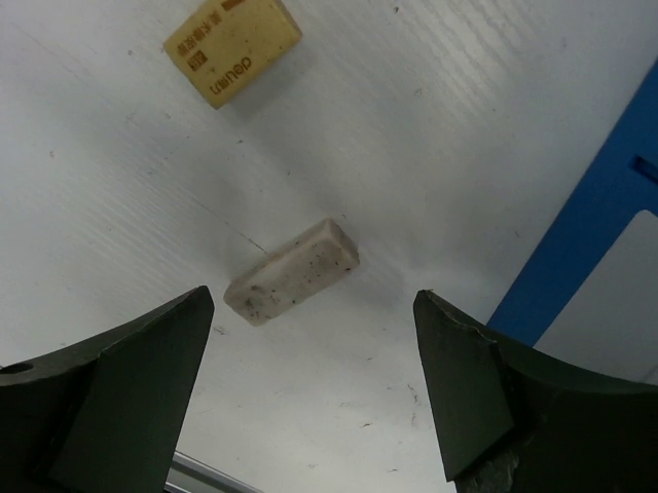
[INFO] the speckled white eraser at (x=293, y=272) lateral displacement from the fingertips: 7 mm left.
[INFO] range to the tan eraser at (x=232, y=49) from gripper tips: 85 mm.
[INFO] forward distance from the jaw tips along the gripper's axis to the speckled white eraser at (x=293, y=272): 10 mm.
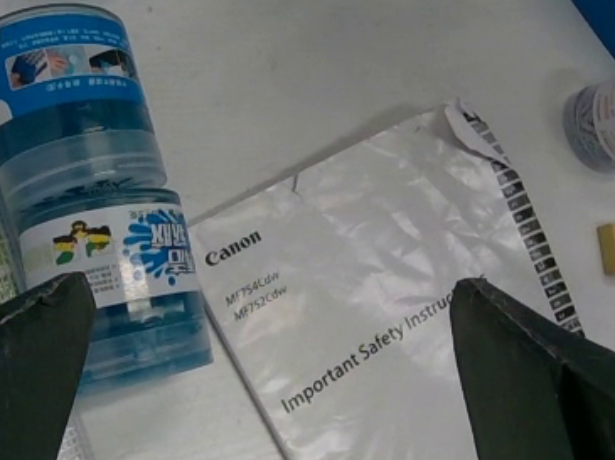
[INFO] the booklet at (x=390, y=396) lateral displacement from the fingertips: 54 mm right.
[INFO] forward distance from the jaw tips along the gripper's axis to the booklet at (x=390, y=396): 59 mm.
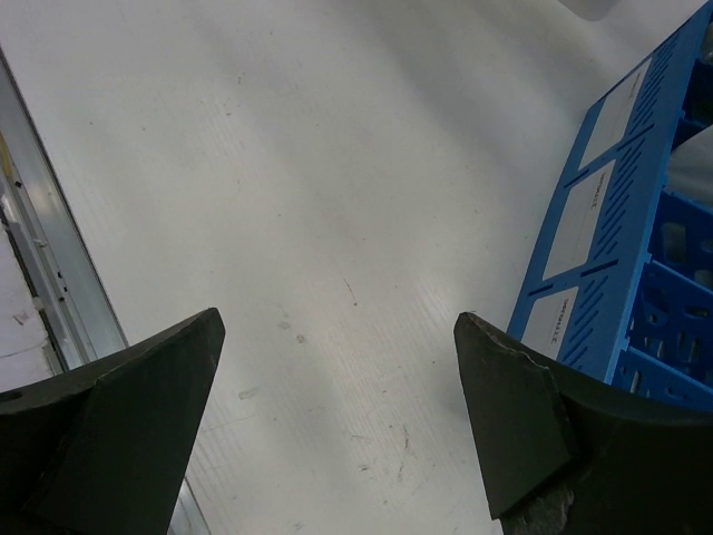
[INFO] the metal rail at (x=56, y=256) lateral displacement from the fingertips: 207 mm left.
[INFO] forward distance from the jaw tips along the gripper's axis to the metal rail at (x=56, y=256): 120 mm.
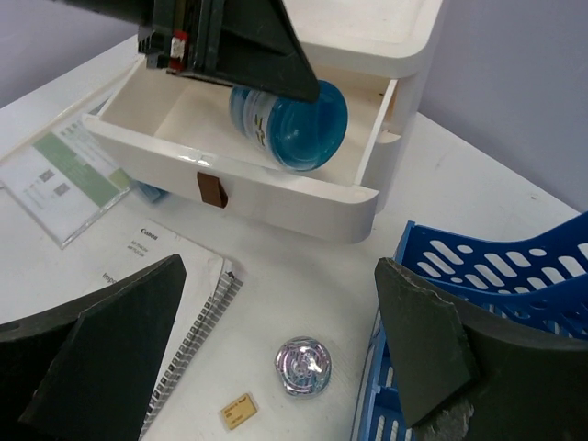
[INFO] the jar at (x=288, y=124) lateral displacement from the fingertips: 2 mm right.
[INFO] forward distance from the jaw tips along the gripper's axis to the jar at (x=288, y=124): 121 mm.
